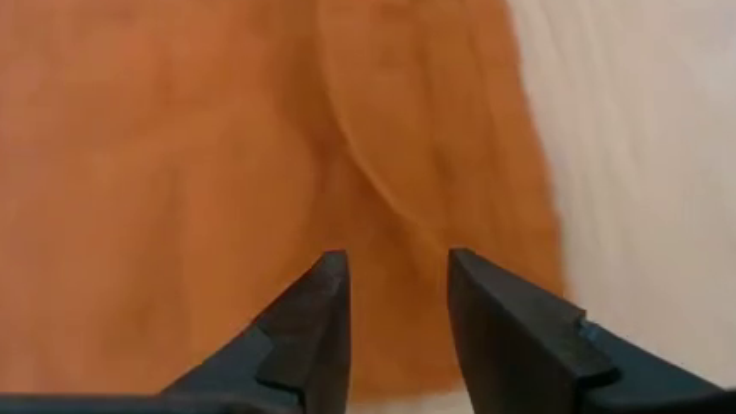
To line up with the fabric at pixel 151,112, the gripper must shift left.
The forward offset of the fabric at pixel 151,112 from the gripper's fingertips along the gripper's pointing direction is 0.076 metres.
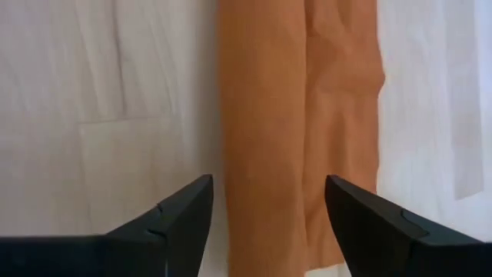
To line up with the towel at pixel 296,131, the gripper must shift right.
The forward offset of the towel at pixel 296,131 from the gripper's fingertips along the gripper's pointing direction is 0.028 metres.
